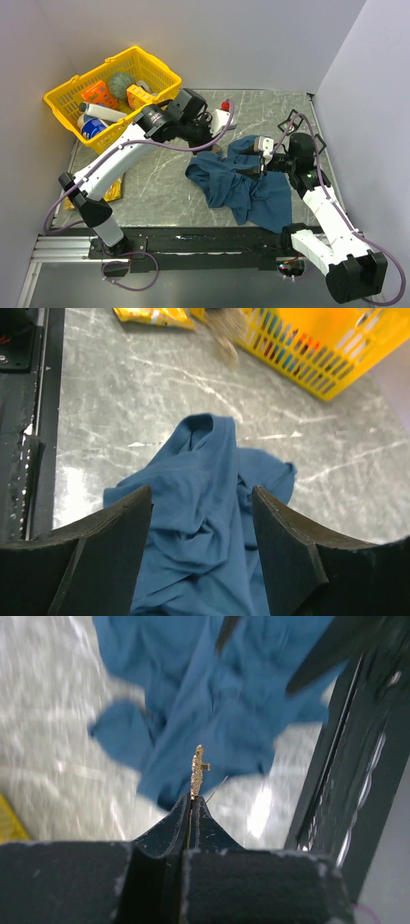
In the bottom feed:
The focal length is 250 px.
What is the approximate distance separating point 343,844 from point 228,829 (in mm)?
199

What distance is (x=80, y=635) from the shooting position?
416mm

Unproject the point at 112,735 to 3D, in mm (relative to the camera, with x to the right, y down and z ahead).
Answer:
(-151, -60, 412)

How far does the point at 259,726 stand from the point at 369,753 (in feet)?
0.715

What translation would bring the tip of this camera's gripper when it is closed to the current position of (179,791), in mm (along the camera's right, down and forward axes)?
(-32, 12, 227)

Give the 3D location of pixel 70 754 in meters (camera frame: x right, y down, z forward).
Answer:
(-0.236, -0.029, 0.439)

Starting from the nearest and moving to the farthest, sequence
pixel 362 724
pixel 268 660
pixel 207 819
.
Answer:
pixel 207 819 < pixel 268 660 < pixel 362 724

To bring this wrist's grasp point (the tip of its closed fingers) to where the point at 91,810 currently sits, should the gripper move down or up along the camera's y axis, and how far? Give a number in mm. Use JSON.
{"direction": "down", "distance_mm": 51}

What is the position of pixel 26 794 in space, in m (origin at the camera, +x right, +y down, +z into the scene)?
(-0.324, 0.042, 0.450)

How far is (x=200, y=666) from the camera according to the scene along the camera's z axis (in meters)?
0.330

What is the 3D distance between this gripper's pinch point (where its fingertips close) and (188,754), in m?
0.190

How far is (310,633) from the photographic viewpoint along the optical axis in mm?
391

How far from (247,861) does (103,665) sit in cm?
46.4

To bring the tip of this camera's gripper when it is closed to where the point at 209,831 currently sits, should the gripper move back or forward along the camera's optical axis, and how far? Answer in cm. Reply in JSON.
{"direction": "back", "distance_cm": 5.8}

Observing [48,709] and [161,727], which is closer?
[161,727]

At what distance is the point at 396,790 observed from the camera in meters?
0.413

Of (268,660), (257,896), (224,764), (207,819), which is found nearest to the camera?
(257,896)

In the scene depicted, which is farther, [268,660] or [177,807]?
[268,660]

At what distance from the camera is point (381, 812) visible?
0.417m

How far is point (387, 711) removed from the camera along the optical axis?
0.399 meters

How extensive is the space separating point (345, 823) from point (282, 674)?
0.269m

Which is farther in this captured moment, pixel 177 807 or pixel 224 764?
pixel 224 764

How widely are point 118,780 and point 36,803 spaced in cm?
16.2

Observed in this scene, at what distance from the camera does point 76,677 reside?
0.424 m

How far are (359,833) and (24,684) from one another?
0.630 m

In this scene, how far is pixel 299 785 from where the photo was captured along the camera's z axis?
1.392 ft

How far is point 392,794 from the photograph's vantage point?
41.3 centimetres
